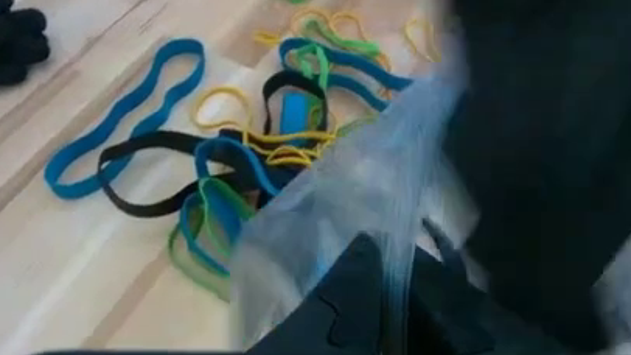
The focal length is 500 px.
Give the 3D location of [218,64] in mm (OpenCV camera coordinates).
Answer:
(-80, -93, 414)

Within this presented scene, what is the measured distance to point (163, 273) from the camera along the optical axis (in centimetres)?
31.4

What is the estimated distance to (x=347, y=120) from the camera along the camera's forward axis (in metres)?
0.39

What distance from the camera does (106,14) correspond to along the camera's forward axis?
43.7cm

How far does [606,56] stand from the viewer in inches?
3.47

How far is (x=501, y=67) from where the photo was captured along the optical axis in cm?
9.8

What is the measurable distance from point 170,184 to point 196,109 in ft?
0.22

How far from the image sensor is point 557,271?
0.323 feet

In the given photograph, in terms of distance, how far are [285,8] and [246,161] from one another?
19.5cm

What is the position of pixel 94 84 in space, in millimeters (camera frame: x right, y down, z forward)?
(-173, -72, 393)

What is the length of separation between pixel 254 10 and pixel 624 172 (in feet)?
1.33

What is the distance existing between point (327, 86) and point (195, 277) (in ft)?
0.60

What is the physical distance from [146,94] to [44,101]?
0.251 ft

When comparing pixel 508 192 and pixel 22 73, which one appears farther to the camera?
pixel 22 73

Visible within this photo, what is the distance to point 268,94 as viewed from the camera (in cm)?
38.9

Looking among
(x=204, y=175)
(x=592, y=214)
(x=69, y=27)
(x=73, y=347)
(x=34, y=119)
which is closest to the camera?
(x=592, y=214)

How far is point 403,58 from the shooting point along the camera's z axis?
1.418 feet

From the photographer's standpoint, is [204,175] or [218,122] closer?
[204,175]

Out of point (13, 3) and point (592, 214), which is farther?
point (13, 3)

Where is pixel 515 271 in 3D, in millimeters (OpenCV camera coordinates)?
(40, 19, 101)

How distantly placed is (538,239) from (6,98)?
402mm

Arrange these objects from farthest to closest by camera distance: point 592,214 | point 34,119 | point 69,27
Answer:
point 69,27 > point 34,119 > point 592,214

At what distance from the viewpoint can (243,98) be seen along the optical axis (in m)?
0.39
